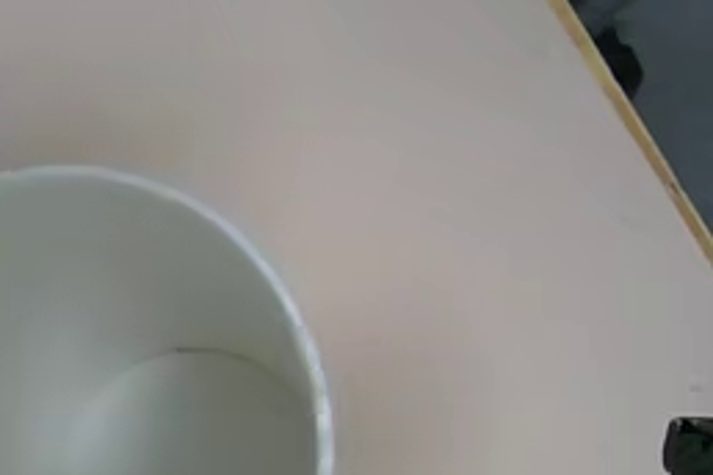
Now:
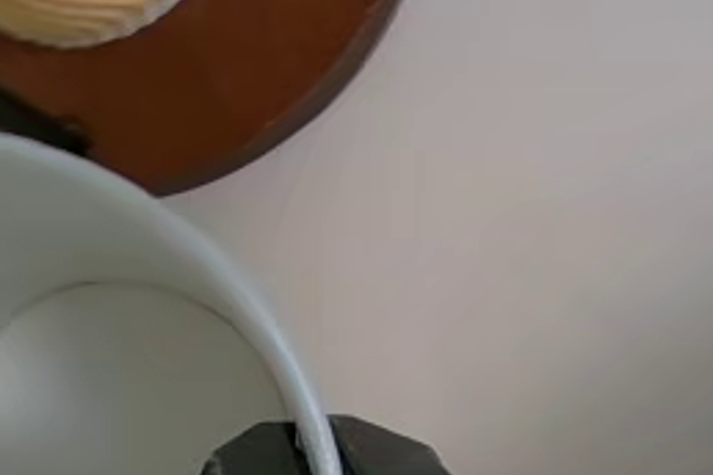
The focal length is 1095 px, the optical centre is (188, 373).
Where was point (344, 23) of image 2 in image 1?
out of view
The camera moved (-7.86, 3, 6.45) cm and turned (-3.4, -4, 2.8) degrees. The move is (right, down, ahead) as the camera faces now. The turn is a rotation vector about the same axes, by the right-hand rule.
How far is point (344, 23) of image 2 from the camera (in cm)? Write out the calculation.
Match in image 1: out of view, so can't triangulate
Estimated depth ~ 18.1 cm
